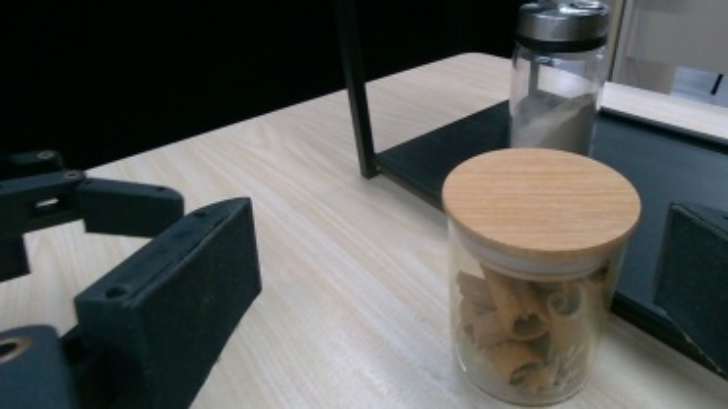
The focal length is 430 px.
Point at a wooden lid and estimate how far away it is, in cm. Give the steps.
Pixel: (543, 204)
Edges: (447, 211), (638, 211)
Span in the image = 638 − 447 = 191 px
Physical span ≈ 6.0 cm
Depth = focal length × physical span ÷ span in the image = 430 × 6.0 ÷ 191 = 13.5 cm
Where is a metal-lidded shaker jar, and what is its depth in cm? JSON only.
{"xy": [554, 75], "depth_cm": 25.2}
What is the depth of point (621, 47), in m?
1.59
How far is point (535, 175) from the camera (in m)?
0.16
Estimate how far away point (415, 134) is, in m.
0.39
